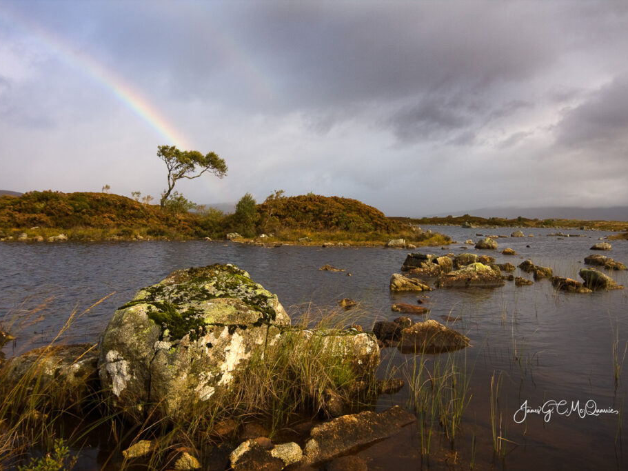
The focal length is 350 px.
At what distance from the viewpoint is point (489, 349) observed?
8060 millimetres

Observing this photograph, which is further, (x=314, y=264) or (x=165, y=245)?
(x=165, y=245)

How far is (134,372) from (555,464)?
5365 millimetres

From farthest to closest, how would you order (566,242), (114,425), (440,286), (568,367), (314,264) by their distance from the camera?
(566,242)
(314,264)
(440,286)
(568,367)
(114,425)

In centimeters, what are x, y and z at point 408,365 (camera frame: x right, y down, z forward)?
(191, 263, 718)

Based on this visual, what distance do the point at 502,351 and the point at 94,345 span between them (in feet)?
27.0

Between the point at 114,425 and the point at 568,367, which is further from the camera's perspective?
the point at 568,367

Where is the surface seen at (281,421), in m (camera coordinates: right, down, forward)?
(-0.46, 2.64, 5.01)

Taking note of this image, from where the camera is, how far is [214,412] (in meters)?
4.57

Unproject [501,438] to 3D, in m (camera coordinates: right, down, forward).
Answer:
(2.40, 2.60, 4.56)

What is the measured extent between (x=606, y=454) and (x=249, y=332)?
16.1ft

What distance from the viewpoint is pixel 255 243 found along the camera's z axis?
116 feet

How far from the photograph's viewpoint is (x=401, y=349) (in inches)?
314

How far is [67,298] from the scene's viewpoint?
11.7m

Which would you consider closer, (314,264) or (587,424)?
(587,424)

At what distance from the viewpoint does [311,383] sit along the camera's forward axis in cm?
547

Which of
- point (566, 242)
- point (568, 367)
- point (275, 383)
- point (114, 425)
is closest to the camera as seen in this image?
point (114, 425)

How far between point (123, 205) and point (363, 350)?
51.4 metres

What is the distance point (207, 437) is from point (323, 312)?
19.5ft

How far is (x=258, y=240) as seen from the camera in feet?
122

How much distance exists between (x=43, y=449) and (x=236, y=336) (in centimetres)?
258

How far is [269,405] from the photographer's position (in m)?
5.27

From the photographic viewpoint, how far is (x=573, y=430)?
4951 millimetres
